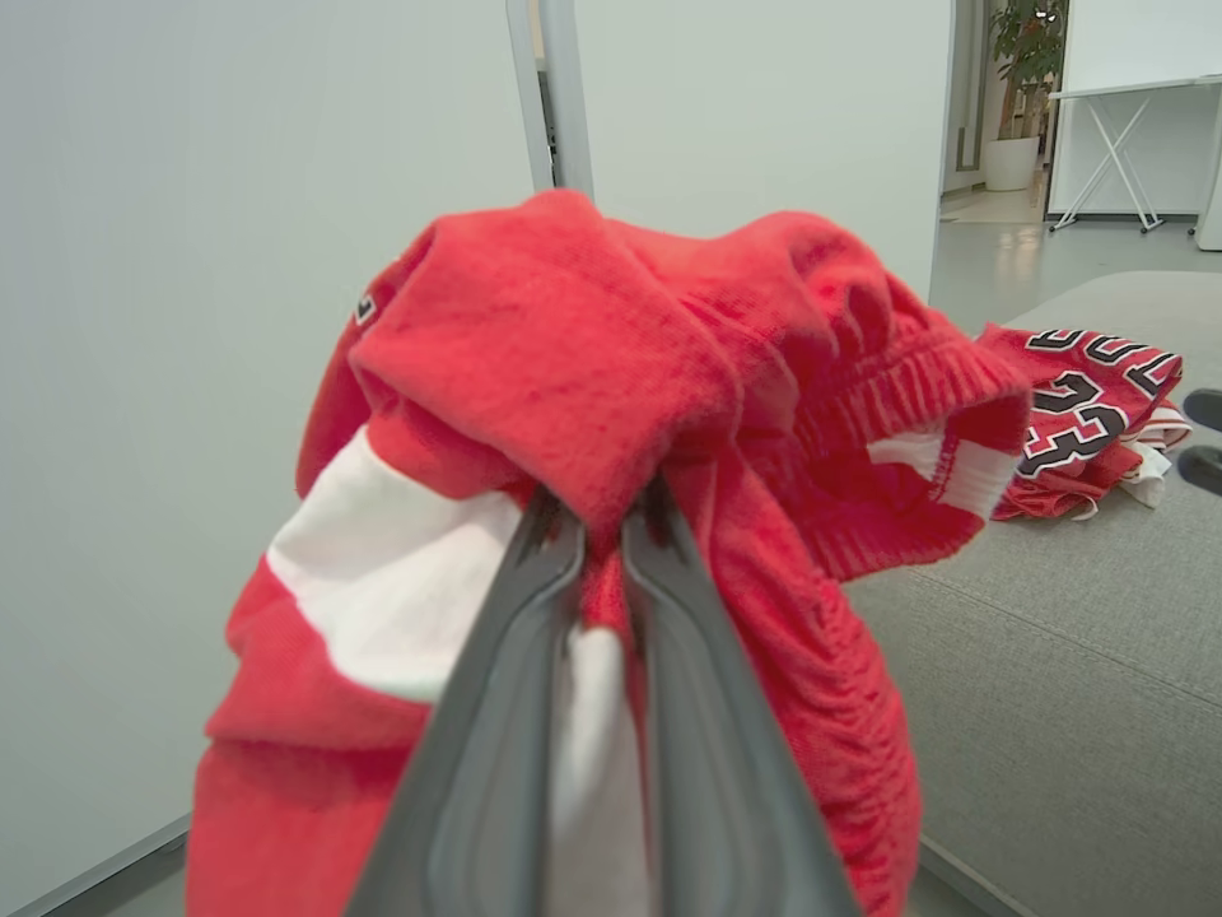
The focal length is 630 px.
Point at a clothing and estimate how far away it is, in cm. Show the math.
Pixel: (1105, 377)
Edges: (1079, 330), (1094, 511)
Span in the image = √((1094 - 1079)² + (511 - 330)²) = 182 px
True span ≈ 13.1 cm
Distance = focal length · true span / span in the image = 630 · 13.1 / 182 = 45.3 cm
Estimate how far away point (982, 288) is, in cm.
255.7
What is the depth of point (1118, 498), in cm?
44.5
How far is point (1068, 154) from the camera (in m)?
3.158
